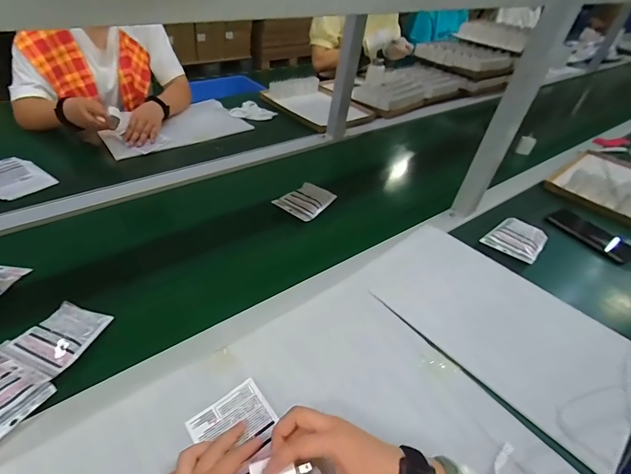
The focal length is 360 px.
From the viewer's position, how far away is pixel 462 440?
465 millimetres

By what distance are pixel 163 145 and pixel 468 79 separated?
1.24 meters

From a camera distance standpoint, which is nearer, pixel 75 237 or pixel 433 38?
pixel 75 237

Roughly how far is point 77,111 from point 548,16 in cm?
97.0

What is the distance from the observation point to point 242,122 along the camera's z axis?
3.567 feet

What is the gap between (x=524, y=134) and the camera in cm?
117.7

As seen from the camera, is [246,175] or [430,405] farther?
[246,175]

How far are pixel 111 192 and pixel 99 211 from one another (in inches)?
2.01

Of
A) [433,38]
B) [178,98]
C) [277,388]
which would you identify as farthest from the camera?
[433,38]

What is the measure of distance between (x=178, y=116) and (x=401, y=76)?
0.88 m

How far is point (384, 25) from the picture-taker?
65.04 inches

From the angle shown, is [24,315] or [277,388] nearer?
[277,388]

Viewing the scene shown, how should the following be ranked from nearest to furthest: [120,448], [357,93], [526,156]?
[120,448], [526,156], [357,93]

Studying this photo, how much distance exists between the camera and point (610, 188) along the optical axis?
0.95 m

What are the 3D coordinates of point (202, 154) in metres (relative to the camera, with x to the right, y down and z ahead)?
(-0.313, -0.226, 0.951)

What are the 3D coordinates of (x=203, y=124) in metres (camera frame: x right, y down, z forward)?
(-0.353, -0.351, 1.088)

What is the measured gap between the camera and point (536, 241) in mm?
775

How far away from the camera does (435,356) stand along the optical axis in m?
0.55

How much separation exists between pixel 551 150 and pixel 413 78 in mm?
555

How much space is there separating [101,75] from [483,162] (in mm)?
1054

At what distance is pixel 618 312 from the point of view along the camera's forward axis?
2.962ft

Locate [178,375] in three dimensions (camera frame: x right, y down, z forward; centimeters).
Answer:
(-18.4, 18.4, 46.0)

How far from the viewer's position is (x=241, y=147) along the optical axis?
998 mm
